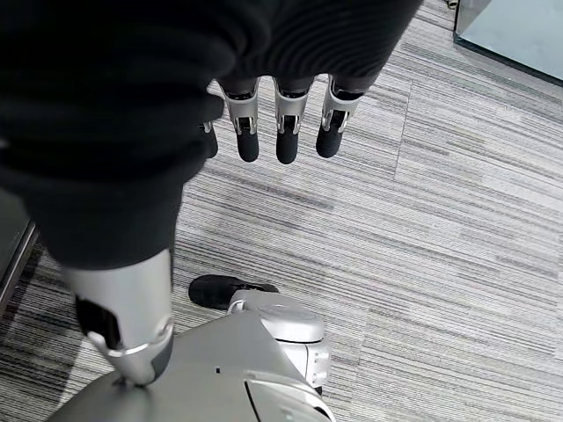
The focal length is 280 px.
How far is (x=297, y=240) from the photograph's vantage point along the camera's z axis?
616 mm

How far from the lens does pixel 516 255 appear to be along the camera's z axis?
676 millimetres

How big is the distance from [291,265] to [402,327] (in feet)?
0.91

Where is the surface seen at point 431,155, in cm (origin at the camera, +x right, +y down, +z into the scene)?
(41.2, -17.6, 70.3)

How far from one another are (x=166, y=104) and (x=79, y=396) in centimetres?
10.0

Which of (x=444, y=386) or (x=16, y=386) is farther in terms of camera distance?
(x=444, y=386)

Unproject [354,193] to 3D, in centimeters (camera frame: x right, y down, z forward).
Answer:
(20.4, -7.3, 65.5)

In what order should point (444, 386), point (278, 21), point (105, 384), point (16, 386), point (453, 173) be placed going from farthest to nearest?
1. point (453, 173)
2. point (444, 386)
3. point (16, 386)
4. point (105, 384)
5. point (278, 21)

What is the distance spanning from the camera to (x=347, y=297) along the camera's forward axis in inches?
23.77

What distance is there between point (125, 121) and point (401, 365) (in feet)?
2.29

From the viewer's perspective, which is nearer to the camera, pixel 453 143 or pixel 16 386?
pixel 16 386

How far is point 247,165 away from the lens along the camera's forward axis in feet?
2.09

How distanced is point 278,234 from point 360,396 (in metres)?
0.37

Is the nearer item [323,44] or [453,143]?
[323,44]

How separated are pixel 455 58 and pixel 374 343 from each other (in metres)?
0.80

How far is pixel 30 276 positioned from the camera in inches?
20.82

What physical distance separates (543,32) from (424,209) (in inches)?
21.38

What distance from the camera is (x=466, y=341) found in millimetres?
616

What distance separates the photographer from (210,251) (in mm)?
588

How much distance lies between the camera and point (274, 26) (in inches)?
2.71

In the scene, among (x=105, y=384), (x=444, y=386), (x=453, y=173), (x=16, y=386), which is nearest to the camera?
(x=105, y=384)

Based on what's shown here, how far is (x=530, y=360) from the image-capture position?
0.62 metres

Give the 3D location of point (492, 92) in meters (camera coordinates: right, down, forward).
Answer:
(0.620, -0.366, 0.766)
